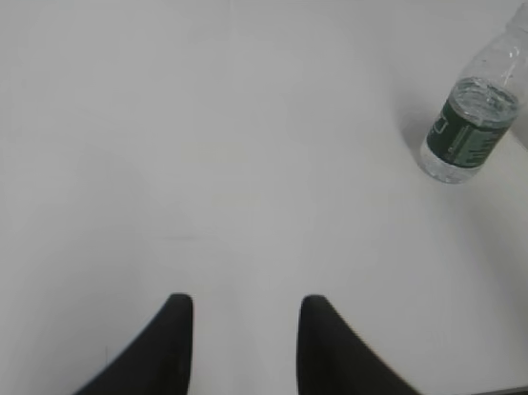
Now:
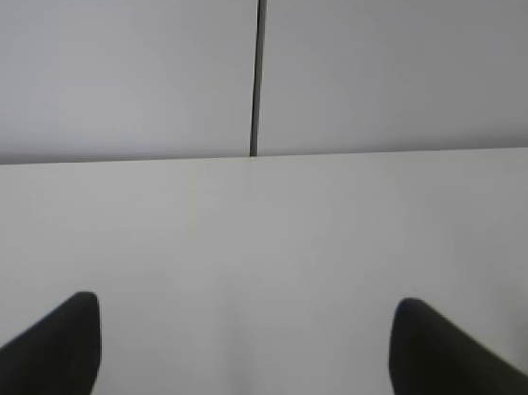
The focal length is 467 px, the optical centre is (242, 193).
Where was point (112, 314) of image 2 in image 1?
[139, 84]
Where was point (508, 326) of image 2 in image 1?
[400, 99]
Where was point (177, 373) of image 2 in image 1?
[185, 116]
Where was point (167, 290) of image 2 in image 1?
[175, 72]
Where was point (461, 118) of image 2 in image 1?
out of view
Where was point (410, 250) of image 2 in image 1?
[348, 54]
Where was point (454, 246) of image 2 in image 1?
[380, 52]
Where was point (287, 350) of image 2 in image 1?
[254, 107]
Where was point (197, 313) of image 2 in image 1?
[196, 86]
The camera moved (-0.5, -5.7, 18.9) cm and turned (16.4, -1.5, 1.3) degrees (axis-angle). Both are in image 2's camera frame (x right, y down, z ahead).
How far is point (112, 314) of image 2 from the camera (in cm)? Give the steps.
In image 1: (139, 84)
Lens distortion: small
With the camera's turn undone = (139, 84) rotated by (-16.4, 1.5, -1.3) degrees = (153, 222)
Disparity in y = 222 - 314 = -92 px
Pixels from centre = 222 - 193 = 29 px
Depth = (focal length × move down - pixels from centre × move ahead) / disparity = (467 × (-5.7) - 29 × 18.9) / (-92) = (-2661.9 - 548.1) / (-92) = -3210 / (-92) = 34.9 cm
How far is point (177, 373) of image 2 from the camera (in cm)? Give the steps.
In image 1: (185, 116)
Lens distortion: small
With the camera's turn undone = (185, 116) rotated by (-16.4, 1.5, -1.3) degrees = (198, 252)
Disparity in y = 252 - 373 = -121 px
Pixels from centre = 252 - 193 = 59 px
Depth = (focal length × move down - pixels from centre × move ahead) / disparity = (467 × (-5.7) - 59 × 18.9) / (-121) = (-2661.9 - 1115.1) / (-121) = -3777 / (-121) = 31.2 cm
